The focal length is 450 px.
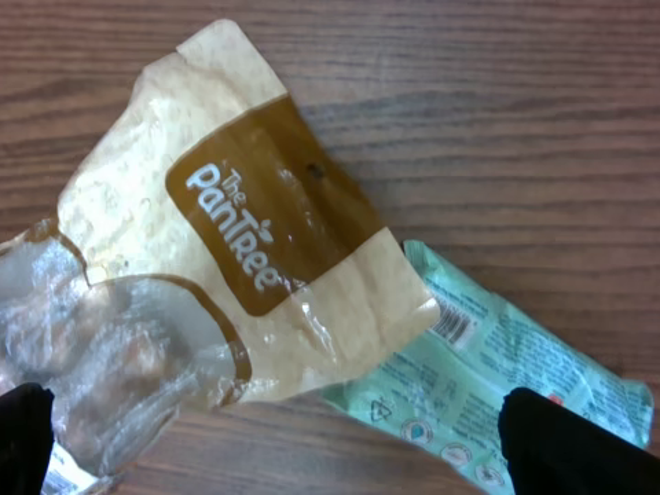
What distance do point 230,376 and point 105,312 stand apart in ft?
0.184

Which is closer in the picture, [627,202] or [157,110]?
[157,110]

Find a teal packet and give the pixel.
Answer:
(512, 378)

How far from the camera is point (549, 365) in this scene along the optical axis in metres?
0.186

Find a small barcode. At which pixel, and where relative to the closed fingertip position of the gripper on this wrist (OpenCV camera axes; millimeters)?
[451, 326], offset (58, -2, 92)

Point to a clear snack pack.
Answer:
(87,359)

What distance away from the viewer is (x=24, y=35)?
18.8 cm

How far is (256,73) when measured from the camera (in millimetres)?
181

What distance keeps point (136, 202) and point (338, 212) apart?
0.079 metres

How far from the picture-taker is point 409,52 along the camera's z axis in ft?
0.622

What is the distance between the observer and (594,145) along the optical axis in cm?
19.6

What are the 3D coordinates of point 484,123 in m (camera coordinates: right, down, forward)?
(0.065, -0.053, 0.194)

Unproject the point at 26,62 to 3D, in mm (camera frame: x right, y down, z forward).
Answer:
(-139, -85, 190)

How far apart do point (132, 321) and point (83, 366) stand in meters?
0.030

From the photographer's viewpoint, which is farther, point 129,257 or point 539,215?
point 539,215

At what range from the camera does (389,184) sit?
0.651ft

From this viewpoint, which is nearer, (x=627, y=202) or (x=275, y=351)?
(x=275, y=351)

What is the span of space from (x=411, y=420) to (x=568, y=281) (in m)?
0.092

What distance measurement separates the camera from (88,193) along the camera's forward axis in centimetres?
16.6

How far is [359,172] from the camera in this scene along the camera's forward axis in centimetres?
19.8
